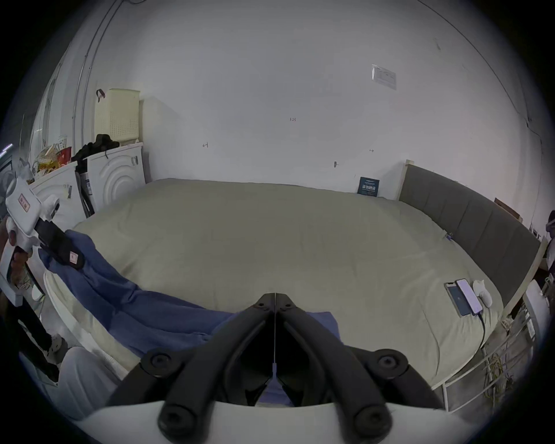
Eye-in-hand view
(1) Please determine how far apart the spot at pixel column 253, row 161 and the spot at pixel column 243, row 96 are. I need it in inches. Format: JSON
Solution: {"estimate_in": 19.5}
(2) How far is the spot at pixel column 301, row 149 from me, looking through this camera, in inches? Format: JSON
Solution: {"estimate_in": 42.3}
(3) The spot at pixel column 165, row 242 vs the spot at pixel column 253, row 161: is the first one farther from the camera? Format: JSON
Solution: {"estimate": false}
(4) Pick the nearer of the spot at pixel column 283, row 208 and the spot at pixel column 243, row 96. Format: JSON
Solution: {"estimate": "spot at pixel column 283, row 208"}
